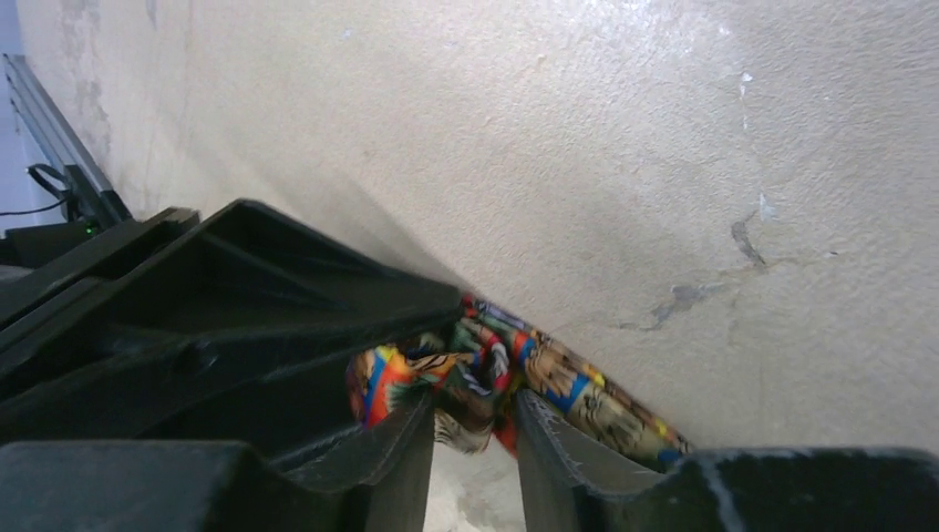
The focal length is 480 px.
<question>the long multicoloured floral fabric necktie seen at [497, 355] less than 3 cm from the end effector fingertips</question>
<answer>yes</answer>
